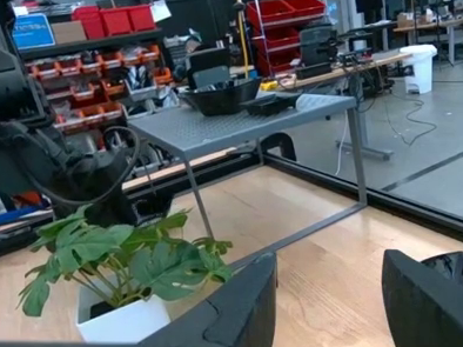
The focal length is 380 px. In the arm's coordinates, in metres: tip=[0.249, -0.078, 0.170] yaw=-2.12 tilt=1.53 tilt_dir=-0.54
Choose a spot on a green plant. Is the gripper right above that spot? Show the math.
Green plant: at (161, 265)
Where the gripper would land: below the picture
Error right in the picture ≈ -0.131 m
Error up in the picture ≈ 0.162 m
Picture right, in the arm's axes = (cos(yaw), sin(yaw)) = (cos(-2.12), sin(-2.12)) = (-0.522, -0.853)
Picture up, in the arm's axes = (-sin(yaw), cos(yaw)) = (0.853, -0.522)
Move = error right * picture right + error up * picture up = -0.131 * (-0.522, -0.853) + 0.162 * (0.853, -0.522) = (0.207, 0.027) m
Goal = tip + move = (0.249, -0.078) + (0.207, 0.027) = (0.456, -0.051) m
Distance to move = sqrt(0.207^2 + 0.027^2) = 0.209 m
Lined up (within 0.02 m)? 0.209 >= 0.02, so no
